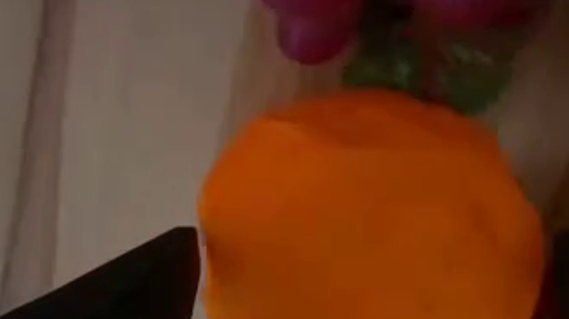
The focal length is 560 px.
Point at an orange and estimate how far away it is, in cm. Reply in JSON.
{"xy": [372, 222], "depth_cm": 9.4}
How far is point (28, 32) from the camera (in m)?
0.14
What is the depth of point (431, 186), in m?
0.10
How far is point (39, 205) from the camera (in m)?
0.16
